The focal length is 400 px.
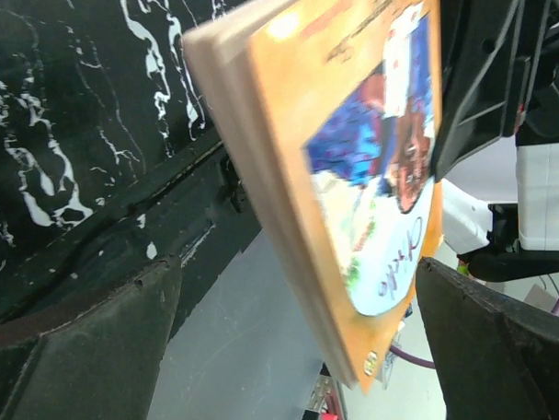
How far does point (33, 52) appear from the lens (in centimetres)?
25.8

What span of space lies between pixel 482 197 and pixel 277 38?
69.0 cm

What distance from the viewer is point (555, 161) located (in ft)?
1.16

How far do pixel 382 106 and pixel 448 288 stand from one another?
87mm

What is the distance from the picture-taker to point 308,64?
0.12m

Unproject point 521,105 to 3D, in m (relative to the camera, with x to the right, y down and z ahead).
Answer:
(0.161, -0.069, 0.253)

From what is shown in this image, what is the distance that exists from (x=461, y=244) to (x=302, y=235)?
0.42m

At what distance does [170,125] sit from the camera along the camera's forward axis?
1.215 feet

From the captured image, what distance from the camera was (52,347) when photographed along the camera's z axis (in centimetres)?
7.6

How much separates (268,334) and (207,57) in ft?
1.65

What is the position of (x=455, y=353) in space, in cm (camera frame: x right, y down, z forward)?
(4.9, 4.0, 10.7)

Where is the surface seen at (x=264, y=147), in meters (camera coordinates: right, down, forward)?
(-0.004, -0.019, 0.125)

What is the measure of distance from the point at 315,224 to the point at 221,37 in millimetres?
71

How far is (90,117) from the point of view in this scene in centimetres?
29.7

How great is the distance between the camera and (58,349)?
78 mm

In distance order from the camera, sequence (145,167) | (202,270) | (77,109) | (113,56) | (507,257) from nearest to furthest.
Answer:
(77,109) < (113,56) < (145,167) < (202,270) < (507,257)

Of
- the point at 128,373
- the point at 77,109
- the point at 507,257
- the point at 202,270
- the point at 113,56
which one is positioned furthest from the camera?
the point at 507,257

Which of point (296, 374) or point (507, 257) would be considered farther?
point (296, 374)

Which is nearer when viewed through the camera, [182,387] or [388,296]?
[388,296]

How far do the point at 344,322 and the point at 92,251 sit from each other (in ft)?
0.70

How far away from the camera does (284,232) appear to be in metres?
0.15

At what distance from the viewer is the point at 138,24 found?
332 millimetres

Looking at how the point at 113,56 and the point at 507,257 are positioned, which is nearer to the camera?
the point at 113,56
